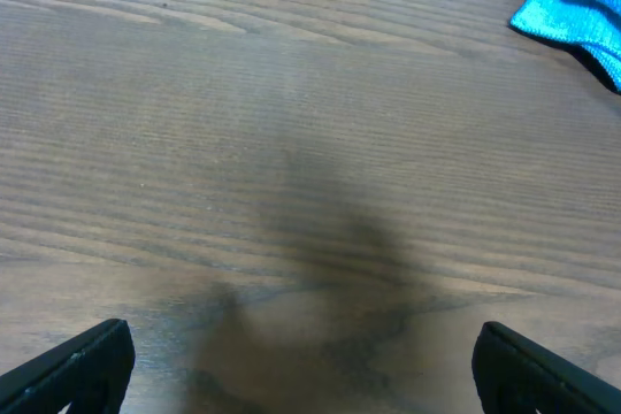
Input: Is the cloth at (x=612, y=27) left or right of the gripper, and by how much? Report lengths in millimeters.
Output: right: 235 millimeters
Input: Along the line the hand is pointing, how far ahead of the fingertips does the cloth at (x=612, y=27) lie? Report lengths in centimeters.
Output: about 24.0 centimeters
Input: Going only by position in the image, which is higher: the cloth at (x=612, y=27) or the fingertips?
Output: the cloth at (x=612, y=27)
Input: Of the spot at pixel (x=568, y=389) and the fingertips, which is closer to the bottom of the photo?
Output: the spot at pixel (x=568, y=389)
